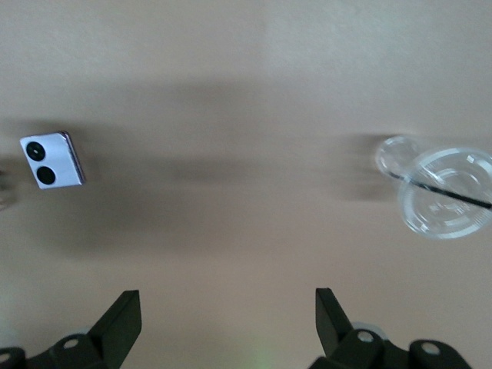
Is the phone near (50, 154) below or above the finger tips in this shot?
above
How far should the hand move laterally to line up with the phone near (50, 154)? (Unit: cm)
28.8 cm left
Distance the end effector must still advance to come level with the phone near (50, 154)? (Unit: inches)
11.8 in
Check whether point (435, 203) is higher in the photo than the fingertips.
yes
